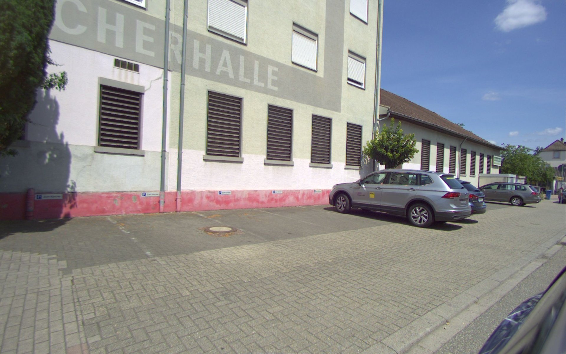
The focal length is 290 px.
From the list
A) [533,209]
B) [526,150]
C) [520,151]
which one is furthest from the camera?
[526,150]

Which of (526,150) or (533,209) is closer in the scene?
(533,209)

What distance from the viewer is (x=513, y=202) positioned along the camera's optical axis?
21909mm

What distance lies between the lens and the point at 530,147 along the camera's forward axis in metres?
36.0

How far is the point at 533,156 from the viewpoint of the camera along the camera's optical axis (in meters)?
35.6

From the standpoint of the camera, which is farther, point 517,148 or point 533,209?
point 517,148

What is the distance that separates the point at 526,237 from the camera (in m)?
8.09

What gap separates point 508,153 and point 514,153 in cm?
94

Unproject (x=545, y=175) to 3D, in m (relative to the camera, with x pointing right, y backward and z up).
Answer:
(36.82, -40.51, -0.20)

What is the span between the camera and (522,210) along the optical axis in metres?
16.0

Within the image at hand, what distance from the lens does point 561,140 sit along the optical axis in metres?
64.8

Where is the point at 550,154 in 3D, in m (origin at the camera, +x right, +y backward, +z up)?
(60.66, -65.38, 4.09)

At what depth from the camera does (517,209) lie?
1610cm

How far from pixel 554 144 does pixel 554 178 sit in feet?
114

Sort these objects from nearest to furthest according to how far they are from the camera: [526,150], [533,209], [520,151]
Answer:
[533,209] → [520,151] → [526,150]

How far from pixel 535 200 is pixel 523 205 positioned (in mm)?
849

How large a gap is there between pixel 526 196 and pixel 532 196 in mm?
891

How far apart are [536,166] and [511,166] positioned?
2.62 m

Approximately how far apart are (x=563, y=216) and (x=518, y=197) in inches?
291

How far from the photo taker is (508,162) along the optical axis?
37.7m

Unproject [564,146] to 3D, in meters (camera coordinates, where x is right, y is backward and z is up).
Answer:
(62.15, -63.72, 5.64)

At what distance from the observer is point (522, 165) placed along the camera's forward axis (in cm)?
3643
